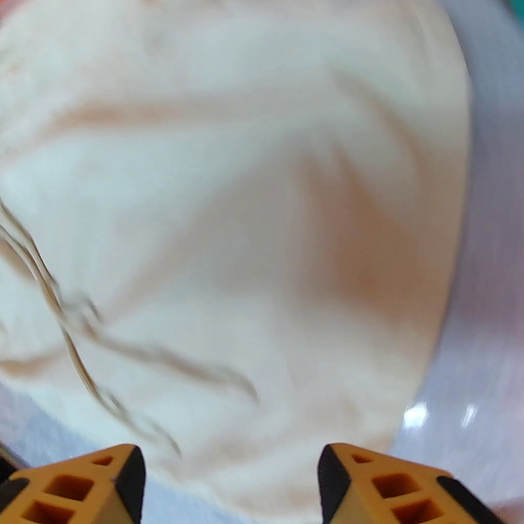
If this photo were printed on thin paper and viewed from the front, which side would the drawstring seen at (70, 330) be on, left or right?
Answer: Left.
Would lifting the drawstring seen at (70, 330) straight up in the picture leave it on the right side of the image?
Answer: No.
